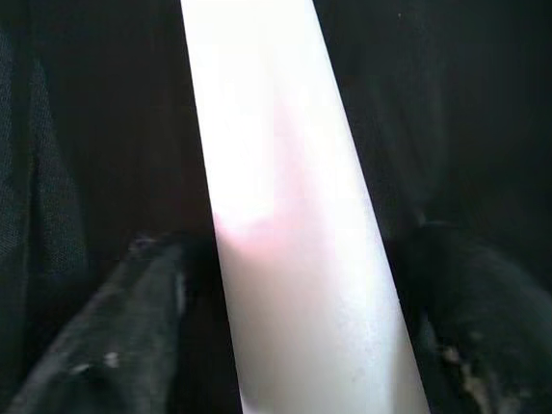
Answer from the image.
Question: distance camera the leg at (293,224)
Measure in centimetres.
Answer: ~7.9 centimetres

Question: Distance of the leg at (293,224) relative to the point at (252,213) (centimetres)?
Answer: ~1.0 centimetres

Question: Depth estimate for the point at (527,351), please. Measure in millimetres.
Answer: ~56 millimetres

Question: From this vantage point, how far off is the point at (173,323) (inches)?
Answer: ~2.7 inches

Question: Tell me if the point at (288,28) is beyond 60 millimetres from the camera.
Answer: yes

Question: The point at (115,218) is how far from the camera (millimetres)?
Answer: ~108 millimetres

